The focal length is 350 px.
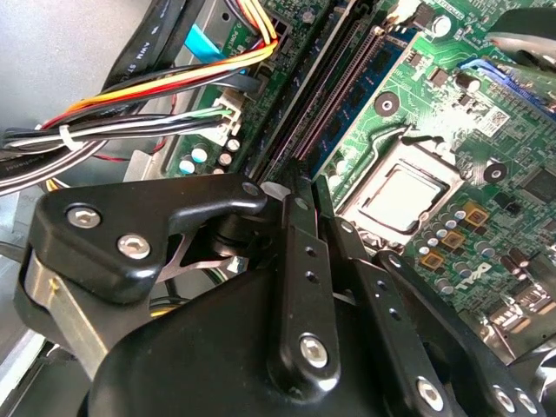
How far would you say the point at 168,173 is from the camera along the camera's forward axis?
18.9 cm

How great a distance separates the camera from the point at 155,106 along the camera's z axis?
0.182m

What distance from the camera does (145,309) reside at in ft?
0.240

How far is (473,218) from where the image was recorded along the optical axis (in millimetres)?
195

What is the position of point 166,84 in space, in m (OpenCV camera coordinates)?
(-0.036, -0.040, 0.113)

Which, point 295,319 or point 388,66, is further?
point 388,66

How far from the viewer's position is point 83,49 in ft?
0.555

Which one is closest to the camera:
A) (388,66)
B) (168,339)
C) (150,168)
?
(168,339)

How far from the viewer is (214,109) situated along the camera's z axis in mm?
140

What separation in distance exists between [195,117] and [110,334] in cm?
9.1

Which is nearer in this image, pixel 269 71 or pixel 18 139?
pixel 18 139

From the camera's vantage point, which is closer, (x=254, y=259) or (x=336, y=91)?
(x=254, y=259)

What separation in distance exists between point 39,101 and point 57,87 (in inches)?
0.54

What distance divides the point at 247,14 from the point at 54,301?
0.338 ft

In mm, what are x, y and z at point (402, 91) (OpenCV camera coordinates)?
(60, -54, 162)

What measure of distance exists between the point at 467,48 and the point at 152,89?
0.136 meters

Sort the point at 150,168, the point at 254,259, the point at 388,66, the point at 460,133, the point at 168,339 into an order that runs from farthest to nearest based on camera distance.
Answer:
the point at 150,168 > the point at 460,133 > the point at 388,66 > the point at 254,259 > the point at 168,339

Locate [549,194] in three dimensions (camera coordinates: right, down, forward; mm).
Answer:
(151, -6, 189)

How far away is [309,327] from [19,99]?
197 mm

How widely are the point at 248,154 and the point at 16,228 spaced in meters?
0.106

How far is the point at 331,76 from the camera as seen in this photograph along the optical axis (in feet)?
0.508

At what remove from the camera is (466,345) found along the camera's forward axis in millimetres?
91

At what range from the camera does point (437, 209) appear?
19.1 cm
